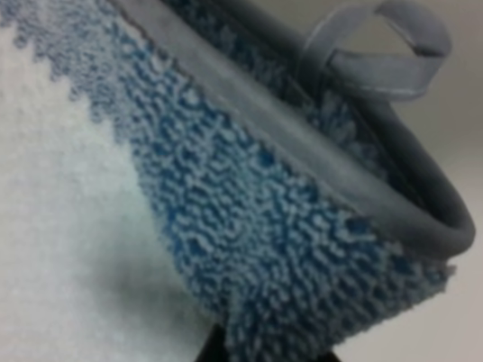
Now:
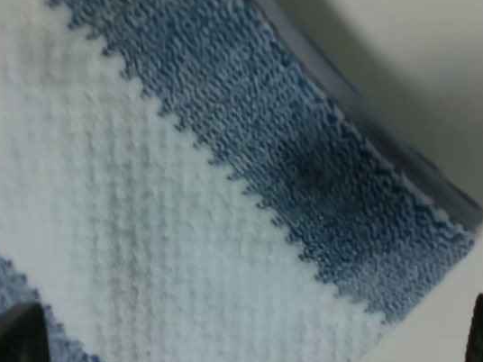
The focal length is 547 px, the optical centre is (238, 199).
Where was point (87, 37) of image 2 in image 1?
out of view
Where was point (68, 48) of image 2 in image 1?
out of view
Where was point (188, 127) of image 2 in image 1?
out of view
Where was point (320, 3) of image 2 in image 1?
out of view
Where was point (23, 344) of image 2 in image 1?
on the gripper
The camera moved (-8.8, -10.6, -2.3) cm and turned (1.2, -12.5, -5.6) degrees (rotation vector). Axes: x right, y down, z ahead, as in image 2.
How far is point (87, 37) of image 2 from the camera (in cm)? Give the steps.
Same point in image 1: out of view, so can't triangulate
Estimated depth ≈ 17.5 cm
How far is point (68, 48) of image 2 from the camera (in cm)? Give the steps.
Same point in image 1: out of view, so can't triangulate
Estimated depth ≈ 17.6 cm
